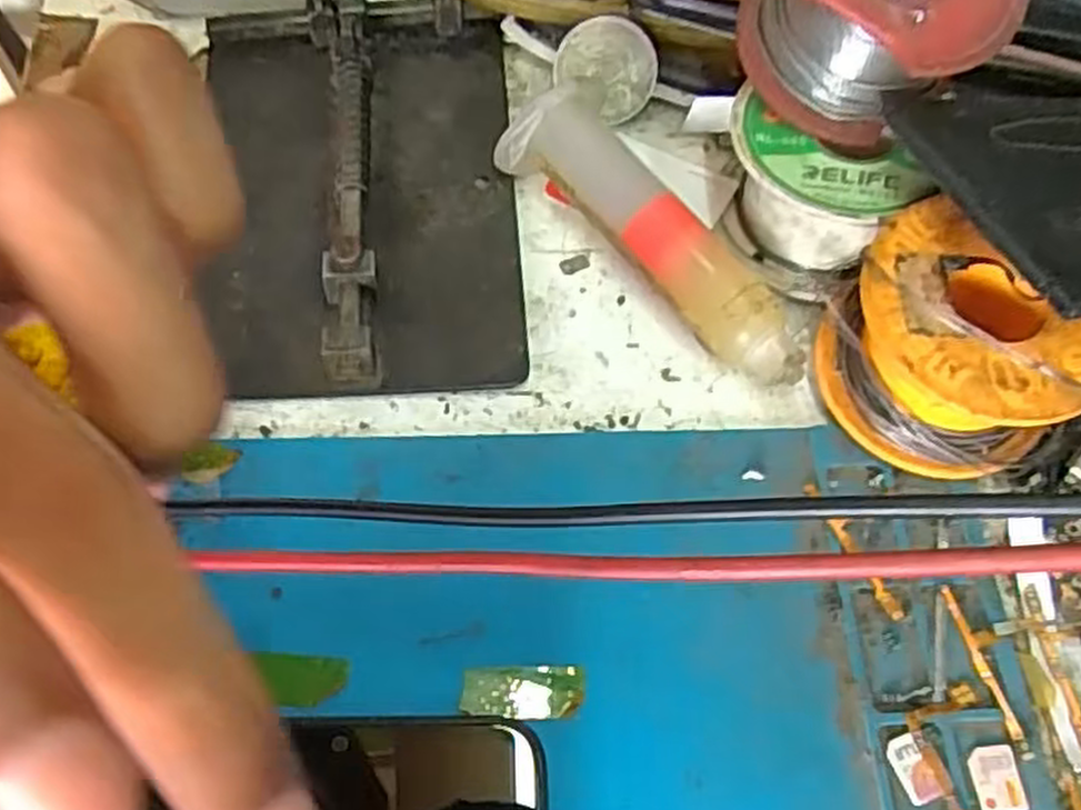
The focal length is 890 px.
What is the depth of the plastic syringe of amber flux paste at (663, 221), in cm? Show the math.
Edges: (519, 114), (803, 363)
Physical size ≈ 8.8 cm
Size in pixels = sqrt((803 - 519)^2 + (363 - 114)^2) = 378 px
Depth = focal length * physical size / size in pixels = 890 * 8.8 / 378 = 20.7 cm
